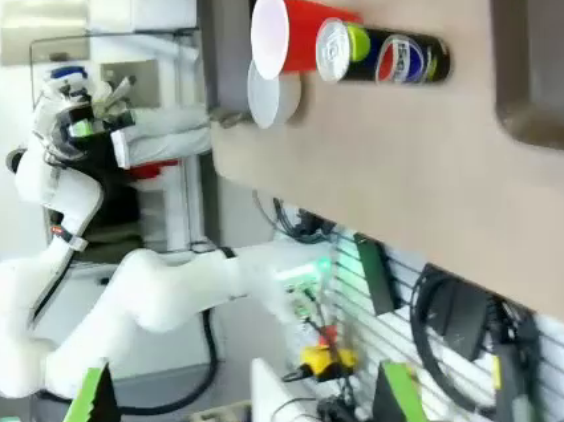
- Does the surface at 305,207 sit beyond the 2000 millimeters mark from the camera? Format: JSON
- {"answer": false}
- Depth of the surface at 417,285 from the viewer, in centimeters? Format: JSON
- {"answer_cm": 68.2}
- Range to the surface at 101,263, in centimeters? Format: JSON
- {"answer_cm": 420.5}
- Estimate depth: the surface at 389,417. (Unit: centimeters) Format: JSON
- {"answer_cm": 12.0}
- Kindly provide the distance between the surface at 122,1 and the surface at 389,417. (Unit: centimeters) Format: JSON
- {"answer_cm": 447.9}
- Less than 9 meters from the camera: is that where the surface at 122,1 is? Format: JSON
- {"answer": true}
